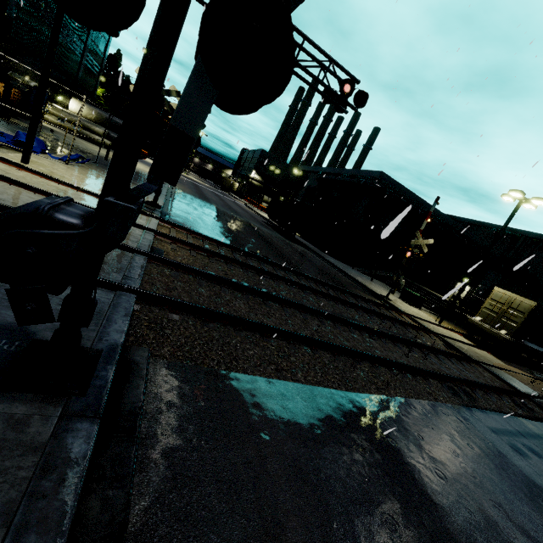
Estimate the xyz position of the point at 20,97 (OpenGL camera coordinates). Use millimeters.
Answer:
(-19868, 13817, -21516)

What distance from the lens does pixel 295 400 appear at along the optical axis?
458cm

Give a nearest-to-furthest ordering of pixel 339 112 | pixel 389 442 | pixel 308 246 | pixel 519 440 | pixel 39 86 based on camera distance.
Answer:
pixel 389 442
pixel 519 440
pixel 39 86
pixel 339 112
pixel 308 246

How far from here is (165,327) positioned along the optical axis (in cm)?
453

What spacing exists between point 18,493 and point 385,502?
3.86m

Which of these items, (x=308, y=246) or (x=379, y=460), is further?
(x=308, y=246)

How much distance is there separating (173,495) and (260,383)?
86.6 inches

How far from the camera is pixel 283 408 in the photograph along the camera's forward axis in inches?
167

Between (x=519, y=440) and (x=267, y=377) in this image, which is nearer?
(x=267, y=377)

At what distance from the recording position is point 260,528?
101 inches

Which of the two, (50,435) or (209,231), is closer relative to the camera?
(50,435)

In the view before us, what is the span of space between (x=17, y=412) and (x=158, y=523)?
59.2 inches

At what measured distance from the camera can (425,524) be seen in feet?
11.3

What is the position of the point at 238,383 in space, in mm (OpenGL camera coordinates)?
(-520, -1777, -4324)

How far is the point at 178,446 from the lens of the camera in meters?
2.93

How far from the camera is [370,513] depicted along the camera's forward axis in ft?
10.6

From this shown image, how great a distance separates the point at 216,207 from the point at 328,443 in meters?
26.2

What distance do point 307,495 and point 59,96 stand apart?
141 feet

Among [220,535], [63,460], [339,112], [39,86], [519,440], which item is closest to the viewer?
[63,460]

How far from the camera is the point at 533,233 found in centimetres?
4094

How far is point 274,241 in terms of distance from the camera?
76.4ft

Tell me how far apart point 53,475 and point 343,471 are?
128 inches

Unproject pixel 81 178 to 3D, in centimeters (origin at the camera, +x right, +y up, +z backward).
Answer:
(-786, 383, -1120)
